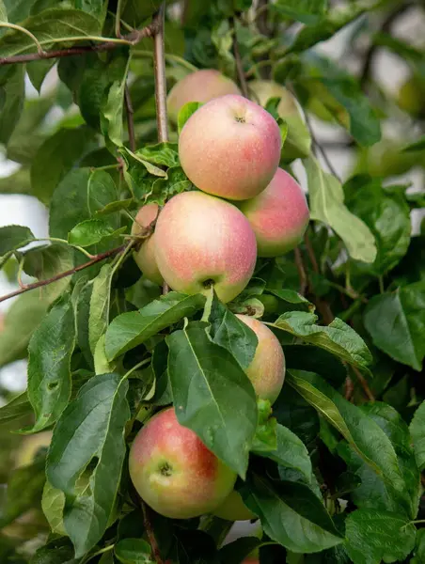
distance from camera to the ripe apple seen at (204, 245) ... 0.72 metres
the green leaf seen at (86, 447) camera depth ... 0.70 metres
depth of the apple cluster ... 0.72 metres
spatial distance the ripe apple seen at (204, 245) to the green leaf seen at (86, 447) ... 0.14 metres
